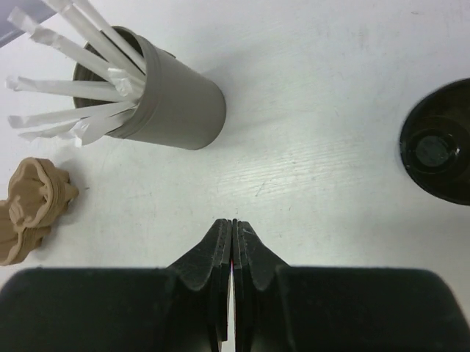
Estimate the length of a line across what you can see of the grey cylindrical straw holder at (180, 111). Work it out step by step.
True size ≈ 9.7 cm
Edges: (158, 143), (172, 56)
Apparent size = √((172 - 158)² + (143 - 56)²) = 88 px
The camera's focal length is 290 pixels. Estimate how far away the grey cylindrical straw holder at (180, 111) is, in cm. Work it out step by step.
Distance from the camera = focal length × true size / apparent size = 290 × 9.7 / 88 = 32.0 cm
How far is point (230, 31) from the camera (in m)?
0.395
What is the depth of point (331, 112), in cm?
33.6
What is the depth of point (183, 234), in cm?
42.1
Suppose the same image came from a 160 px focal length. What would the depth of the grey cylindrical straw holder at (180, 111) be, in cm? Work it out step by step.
Distance from the camera = focal length × true size / apparent size = 160 × 9.7 / 88 = 17.6 cm
